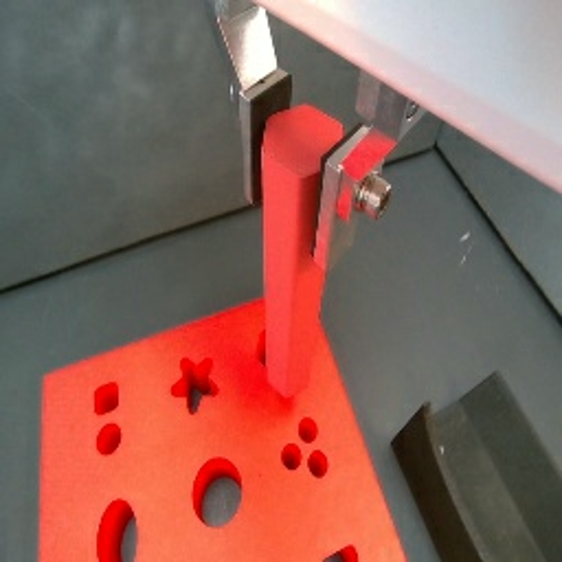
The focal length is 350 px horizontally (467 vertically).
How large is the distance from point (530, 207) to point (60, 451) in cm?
50.8

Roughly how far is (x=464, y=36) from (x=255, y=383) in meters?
0.243

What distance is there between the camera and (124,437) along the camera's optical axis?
0.255m

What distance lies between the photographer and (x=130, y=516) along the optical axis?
268mm

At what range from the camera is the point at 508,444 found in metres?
0.295

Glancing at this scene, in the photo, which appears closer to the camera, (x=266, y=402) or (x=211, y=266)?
(x=266, y=402)

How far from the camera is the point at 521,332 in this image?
1.211ft

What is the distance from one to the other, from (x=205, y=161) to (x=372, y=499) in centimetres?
30.8

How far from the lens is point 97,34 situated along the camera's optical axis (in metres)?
0.345

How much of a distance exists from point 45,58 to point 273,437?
1.142 feet

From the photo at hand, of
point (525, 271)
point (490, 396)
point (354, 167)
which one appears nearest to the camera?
point (354, 167)

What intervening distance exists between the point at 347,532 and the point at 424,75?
233 mm

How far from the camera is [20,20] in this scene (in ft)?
1.067

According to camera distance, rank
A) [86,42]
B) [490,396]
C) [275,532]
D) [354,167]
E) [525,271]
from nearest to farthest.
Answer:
1. [354,167]
2. [275,532]
3. [490,396]
4. [86,42]
5. [525,271]

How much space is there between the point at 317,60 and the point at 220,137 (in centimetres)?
14.0

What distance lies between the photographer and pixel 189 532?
0.231 meters

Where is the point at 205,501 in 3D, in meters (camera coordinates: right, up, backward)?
(-0.057, -0.134, -0.280)

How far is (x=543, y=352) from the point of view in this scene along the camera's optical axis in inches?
14.18

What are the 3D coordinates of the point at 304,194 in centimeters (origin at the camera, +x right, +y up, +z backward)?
(1.1, 2.4, -12.4)

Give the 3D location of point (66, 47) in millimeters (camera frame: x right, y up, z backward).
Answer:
(-207, 177, -339)

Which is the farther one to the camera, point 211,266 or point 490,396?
point 211,266

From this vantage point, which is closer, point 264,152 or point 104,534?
point 264,152

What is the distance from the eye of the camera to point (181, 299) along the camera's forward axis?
368 mm
